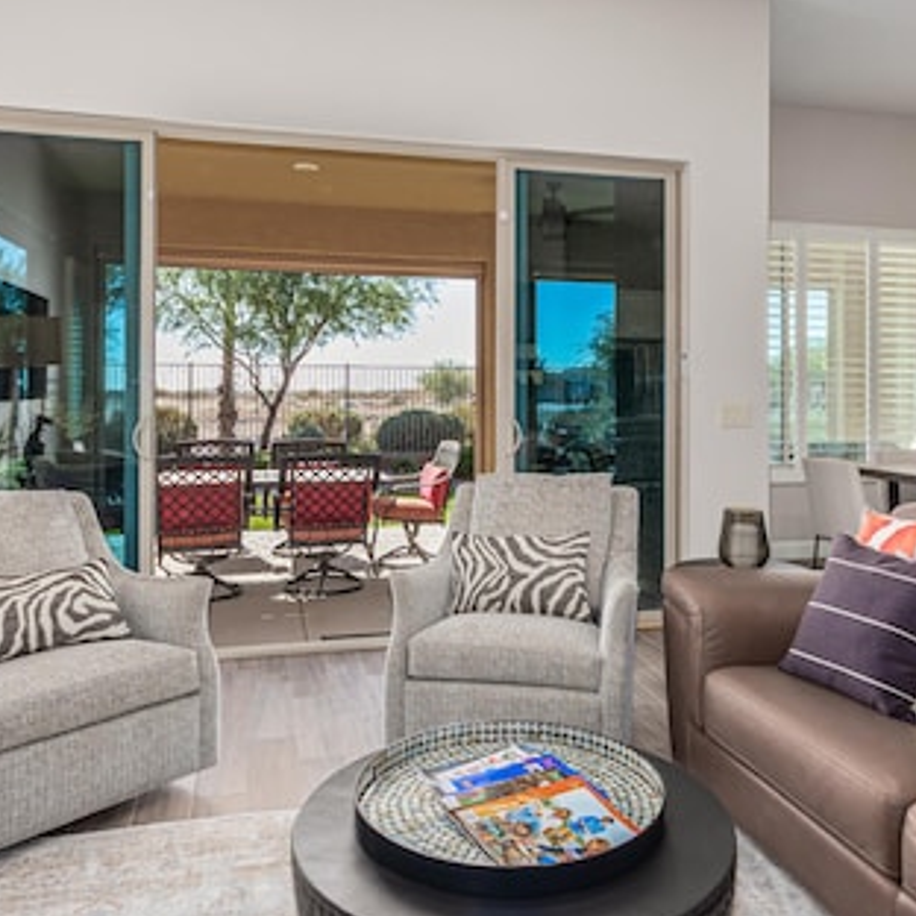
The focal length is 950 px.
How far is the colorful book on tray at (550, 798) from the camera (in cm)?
164.5
